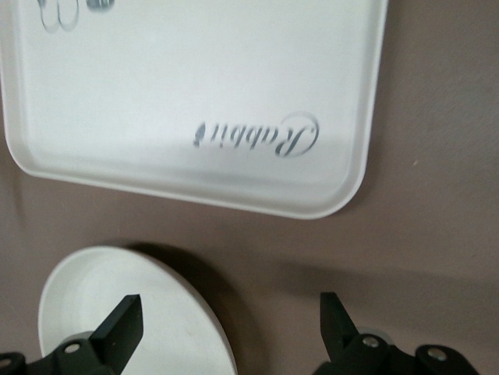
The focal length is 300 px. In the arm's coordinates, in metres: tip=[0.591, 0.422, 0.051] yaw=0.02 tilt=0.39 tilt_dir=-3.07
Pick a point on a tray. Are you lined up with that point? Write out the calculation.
Tray: pixel (194, 86)
Spot straight below the gripper: (263, 264)
Offset right in the picture ≈ -0.047 m
Offset up in the picture ≈ 0.123 m
Picture right, in the arm's axes = (cos(yaw), sin(yaw)) = (cos(0.02), sin(0.02)) = (1.000, 0.020)
Picture up, in the arm's axes = (-sin(yaw), cos(yaw)) = (-0.020, 1.000)
Move = offset right × picture right + offset up × picture up = -0.047 × (1.000, 0.020) + 0.123 × (-0.020, 1.000) = (-0.049, 0.122) m
New position = tip + move = (0.591, 0.422) + (-0.049, 0.122) = (0.542, 0.544) m
Length of the move = √((-0.049)² + 0.122²) = 0.131 m
Lined up (within 0.02 m)? 0.131 ≥ 0.02, so no
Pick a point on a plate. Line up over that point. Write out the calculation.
Plate: pixel (165, 316)
Spot straight below the gripper: (263, 264)
Offset right in the picture ≈ -0.080 m
Offset up in the picture ≈ -0.051 m
Picture right, in the arm's axes = (cos(yaw), sin(yaw)) = (cos(0.02), sin(0.02)) = (1.000, 0.020)
Picture up, in the arm's axes = (-sin(yaw), cos(yaw)) = (-0.020, 1.000)
Move = offset right × picture right + offset up × picture up = -0.080 × (1.000, 0.020) + (-0.051) × (-0.020, 1.000) = (-0.079, -0.053) m
New position = tip + move = (0.591, 0.422) + (-0.079, -0.053) = (0.512, 0.369) m
Length of the move = √((-0.079)² + (-0.053)²) = 0.095 m
Already lined up (within 0.02 m)? 0.095 ≥ 0.02, so no
